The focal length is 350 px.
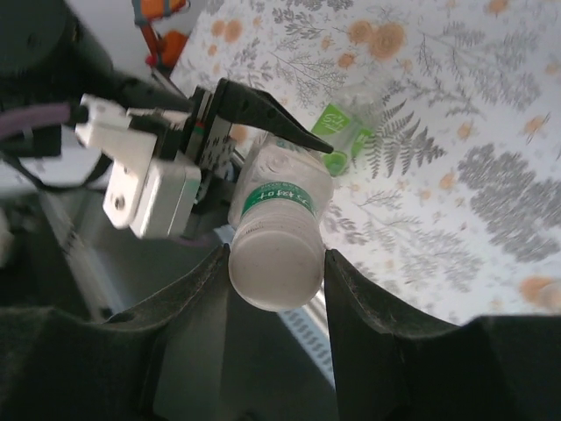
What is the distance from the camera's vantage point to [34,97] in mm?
195

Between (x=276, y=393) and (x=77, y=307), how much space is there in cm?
66.7

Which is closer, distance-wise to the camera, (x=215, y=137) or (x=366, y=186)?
(x=215, y=137)

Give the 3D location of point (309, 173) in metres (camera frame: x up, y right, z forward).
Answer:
(0.021, 0.016, 0.204)

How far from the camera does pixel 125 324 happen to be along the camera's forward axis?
0.064 meters

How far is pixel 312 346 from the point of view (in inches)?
19.39

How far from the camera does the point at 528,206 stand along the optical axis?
34.6 centimetres

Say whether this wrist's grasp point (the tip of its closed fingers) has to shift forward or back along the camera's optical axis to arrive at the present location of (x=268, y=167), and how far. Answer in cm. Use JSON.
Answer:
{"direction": "forward", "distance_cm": 4.6}

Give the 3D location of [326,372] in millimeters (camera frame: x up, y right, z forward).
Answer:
(-227, 62, 478)

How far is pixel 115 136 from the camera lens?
5.79 inches

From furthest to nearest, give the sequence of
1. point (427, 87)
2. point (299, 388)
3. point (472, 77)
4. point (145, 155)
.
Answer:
point (299, 388) > point (427, 87) > point (472, 77) > point (145, 155)

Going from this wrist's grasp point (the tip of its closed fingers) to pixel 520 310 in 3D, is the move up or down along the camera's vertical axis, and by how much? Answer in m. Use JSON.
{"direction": "down", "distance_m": 0.084}

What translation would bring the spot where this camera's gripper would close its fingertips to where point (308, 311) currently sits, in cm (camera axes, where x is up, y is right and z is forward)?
(-12.9, 4.0, 34.7)

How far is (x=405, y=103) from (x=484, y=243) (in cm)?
18.7

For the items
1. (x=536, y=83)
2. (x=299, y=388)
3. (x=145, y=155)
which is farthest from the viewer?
(x=299, y=388)

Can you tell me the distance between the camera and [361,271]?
1.475ft

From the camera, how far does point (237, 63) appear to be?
58.4 centimetres

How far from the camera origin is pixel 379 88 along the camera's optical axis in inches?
17.21

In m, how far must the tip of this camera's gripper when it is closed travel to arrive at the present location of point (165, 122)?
0.081

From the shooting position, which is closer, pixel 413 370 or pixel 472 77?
pixel 413 370

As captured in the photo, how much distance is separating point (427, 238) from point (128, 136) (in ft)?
1.156

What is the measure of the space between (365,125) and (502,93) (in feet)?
0.475

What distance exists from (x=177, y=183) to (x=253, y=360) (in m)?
0.466

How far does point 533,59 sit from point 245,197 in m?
0.345

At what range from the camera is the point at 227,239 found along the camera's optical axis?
0.593 meters

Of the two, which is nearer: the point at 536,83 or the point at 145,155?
the point at 145,155

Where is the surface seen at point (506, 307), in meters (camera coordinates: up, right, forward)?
(-0.102, 0.234, 0.356)
